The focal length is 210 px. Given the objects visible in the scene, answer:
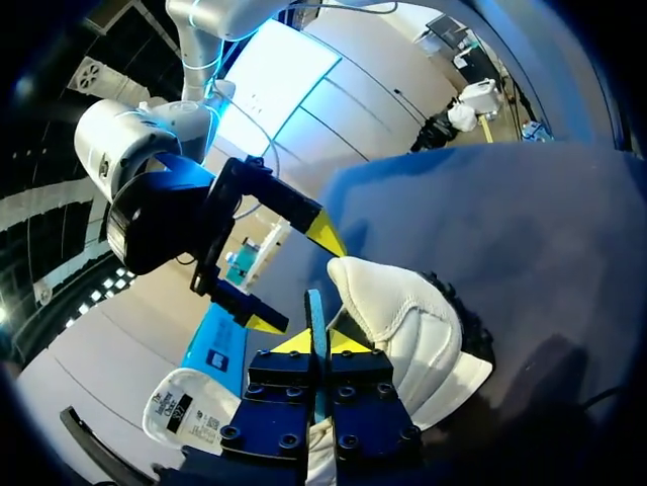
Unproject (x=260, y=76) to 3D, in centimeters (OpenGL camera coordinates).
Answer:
(-44.8, 125.2, -114.1)

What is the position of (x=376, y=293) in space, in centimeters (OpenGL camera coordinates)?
(2.4, -2.0, -9.1)

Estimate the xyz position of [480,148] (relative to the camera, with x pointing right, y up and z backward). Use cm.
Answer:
(22.4, 14.0, -21.5)

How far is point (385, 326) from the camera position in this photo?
8.5cm

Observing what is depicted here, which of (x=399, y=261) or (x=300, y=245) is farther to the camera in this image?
(x=300, y=245)

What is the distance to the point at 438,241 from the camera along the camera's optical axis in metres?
0.214

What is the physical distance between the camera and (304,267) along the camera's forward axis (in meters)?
0.522

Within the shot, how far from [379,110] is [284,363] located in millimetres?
2361

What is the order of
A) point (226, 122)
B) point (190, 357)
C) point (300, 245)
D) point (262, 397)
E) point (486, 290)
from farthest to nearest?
1. point (226, 122)
2. point (300, 245)
3. point (190, 357)
4. point (486, 290)
5. point (262, 397)

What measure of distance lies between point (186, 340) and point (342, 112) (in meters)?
2.833

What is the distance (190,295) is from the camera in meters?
2.313

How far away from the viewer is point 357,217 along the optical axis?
44.0cm

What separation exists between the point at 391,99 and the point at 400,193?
213.5 centimetres

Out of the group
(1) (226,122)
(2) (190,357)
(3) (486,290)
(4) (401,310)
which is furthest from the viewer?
(1) (226,122)

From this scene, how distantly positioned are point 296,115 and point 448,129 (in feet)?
4.878

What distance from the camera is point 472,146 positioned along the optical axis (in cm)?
23.2

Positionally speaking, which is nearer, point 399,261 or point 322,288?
point 399,261

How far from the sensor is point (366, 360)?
3.05 inches

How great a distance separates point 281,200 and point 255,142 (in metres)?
1.628

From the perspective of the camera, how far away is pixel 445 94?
1.722 m

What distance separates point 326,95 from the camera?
1.697 meters

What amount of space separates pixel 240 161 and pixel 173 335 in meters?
2.375

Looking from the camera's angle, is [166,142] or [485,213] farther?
[485,213]
